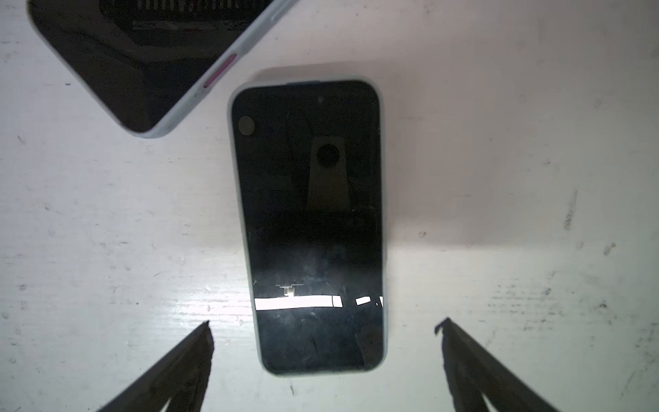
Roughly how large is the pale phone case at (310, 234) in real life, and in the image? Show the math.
Actual size ≈ 14.8 cm
Edges: (303, 81), (318, 373)
Size in the image = √((318 − 303)² + (373 − 81)²) = 292 px
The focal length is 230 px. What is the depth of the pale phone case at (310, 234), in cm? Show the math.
Depth = focal length × actual size / size in the image = 230 × 14.8 / 292 = 11.7 cm
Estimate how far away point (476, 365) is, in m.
0.07
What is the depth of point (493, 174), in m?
0.13
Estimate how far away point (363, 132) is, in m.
0.11
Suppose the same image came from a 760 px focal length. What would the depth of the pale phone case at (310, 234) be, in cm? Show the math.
Depth = focal length × actual size / size in the image = 760 × 14.8 / 292 = 38.5 cm
